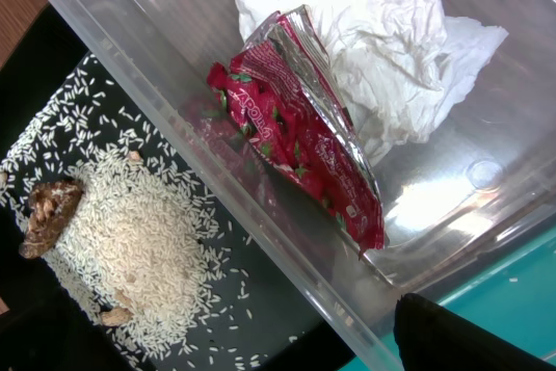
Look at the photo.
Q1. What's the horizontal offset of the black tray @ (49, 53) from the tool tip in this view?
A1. Left by 0.126 m

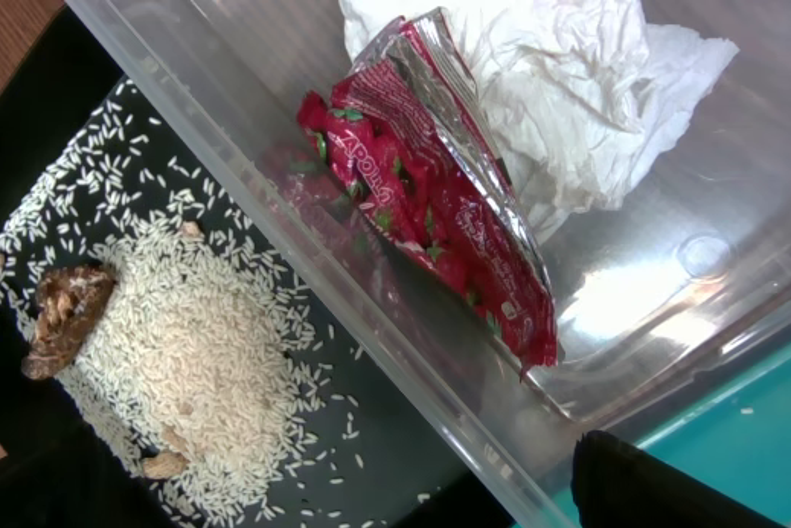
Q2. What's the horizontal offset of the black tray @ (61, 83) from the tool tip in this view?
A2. Left by 0.129 m

